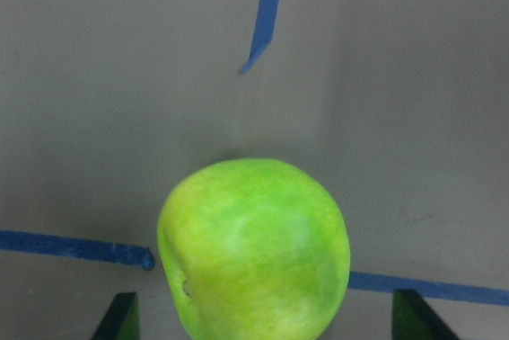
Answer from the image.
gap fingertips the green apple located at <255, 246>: 2.4 centimetres
